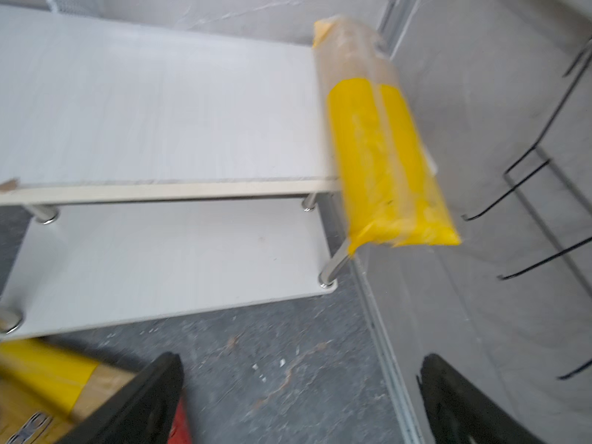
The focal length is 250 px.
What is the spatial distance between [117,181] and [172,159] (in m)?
0.035

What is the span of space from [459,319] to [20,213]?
79.2cm

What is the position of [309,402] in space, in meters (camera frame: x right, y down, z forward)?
(0.022, 0.284, 0.417)

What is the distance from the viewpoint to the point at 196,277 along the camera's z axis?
42.0cm

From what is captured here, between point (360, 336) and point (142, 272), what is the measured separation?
1.337 ft

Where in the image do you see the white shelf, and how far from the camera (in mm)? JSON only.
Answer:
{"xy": [134, 107], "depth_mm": 197}

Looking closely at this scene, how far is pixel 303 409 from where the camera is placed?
0.411m

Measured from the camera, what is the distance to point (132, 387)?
7.4cm

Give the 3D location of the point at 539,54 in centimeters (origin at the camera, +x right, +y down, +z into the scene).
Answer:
(24.8, -16.0, 24.6)

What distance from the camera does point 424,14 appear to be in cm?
37.5

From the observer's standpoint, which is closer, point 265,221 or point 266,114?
point 266,114

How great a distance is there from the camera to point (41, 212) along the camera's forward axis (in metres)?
0.404

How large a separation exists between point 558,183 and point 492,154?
75mm

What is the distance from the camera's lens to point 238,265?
445 millimetres

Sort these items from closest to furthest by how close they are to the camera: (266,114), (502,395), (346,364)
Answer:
(266,114) → (502,395) → (346,364)

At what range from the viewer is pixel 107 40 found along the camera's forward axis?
23.5 cm

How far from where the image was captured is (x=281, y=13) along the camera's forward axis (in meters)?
0.388

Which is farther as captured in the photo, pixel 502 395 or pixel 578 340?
pixel 502 395
